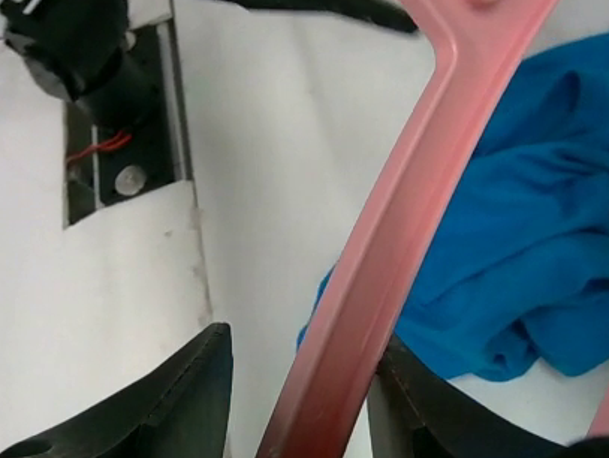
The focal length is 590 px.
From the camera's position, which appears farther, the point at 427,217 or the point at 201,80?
the point at 201,80

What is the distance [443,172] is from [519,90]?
308mm

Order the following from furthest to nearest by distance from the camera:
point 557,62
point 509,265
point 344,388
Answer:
point 557,62
point 509,265
point 344,388

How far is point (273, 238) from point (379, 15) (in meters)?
0.293

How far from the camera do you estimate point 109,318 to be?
0.475 metres

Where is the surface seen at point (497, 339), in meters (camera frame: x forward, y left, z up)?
(0.325, -0.108, -0.062)

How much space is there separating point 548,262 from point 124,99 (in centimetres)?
38.5

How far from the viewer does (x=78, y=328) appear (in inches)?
18.89

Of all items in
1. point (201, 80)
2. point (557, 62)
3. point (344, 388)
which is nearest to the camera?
point (344, 388)

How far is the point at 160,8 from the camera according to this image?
0.623m

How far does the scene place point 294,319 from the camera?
0.428 meters

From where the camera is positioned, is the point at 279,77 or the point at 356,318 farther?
the point at 279,77

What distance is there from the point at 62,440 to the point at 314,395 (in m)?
0.046

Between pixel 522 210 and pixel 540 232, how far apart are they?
0.025m

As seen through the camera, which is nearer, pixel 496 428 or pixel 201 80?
pixel 496 428

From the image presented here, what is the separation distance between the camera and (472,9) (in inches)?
4.83

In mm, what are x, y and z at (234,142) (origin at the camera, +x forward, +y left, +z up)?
(519, 60, 74)

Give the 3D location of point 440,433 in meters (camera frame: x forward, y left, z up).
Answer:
(0.077, -0.018, -0.027)

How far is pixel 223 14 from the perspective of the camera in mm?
595

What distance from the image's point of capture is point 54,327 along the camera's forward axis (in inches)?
19.21

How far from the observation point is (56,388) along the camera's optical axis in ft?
1.512

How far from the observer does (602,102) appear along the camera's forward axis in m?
0.360

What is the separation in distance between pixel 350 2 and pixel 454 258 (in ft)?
0.695
